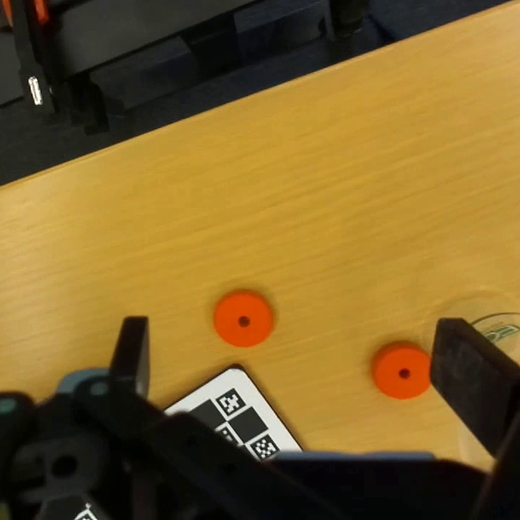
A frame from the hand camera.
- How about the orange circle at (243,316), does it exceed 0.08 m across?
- No
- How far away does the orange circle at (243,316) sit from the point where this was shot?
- Somewhere near 0.341 m.
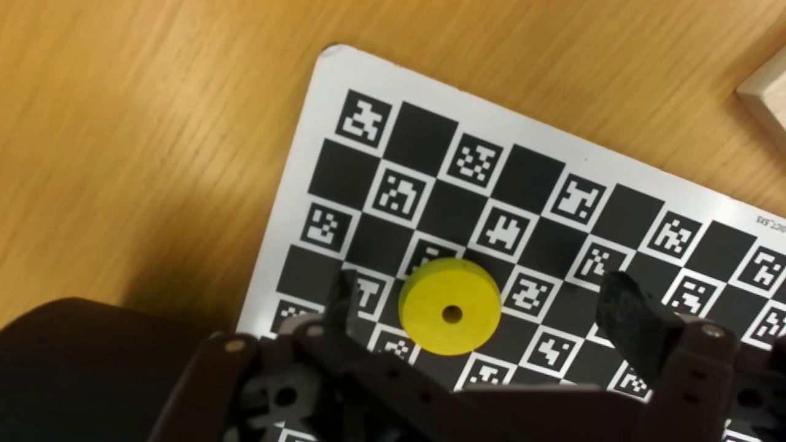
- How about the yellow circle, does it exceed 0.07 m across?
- No
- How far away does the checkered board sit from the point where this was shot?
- Somewhere near 0.155 m.
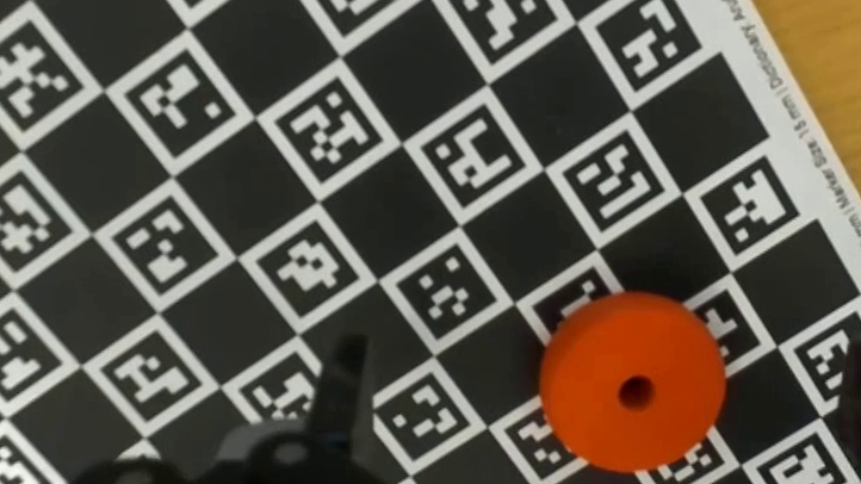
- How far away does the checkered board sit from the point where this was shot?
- Somewhere near 0.164 m.
